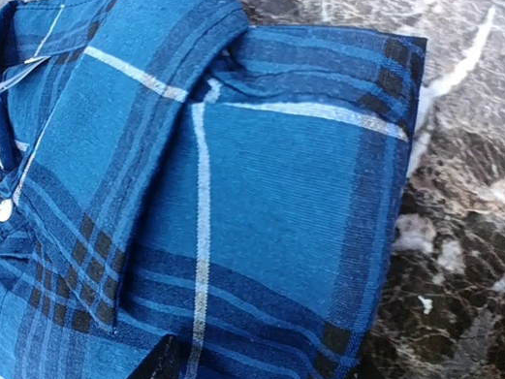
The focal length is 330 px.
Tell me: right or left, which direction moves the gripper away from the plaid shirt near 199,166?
right
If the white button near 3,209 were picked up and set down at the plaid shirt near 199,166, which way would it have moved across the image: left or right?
right
